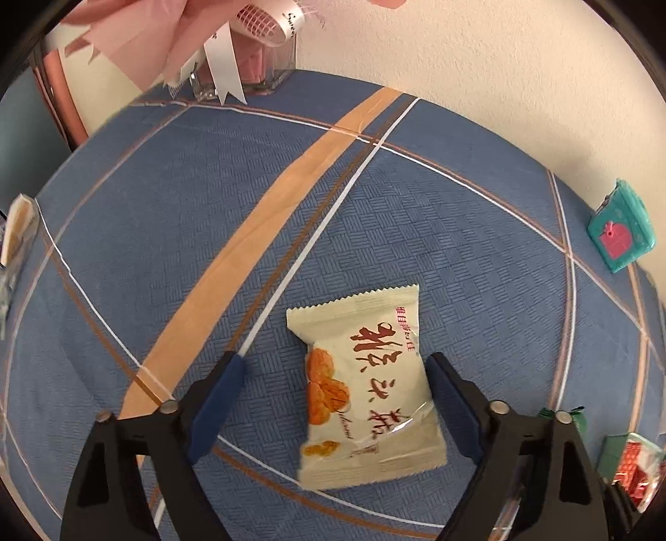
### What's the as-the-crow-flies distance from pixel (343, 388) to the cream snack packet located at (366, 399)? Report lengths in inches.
0.4 in

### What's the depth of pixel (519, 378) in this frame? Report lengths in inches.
4.6 in

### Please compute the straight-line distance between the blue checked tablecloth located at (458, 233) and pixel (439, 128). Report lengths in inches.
5.5 in

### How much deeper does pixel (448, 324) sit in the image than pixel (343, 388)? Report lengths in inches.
1.2 in

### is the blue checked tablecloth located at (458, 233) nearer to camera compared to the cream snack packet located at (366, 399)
no

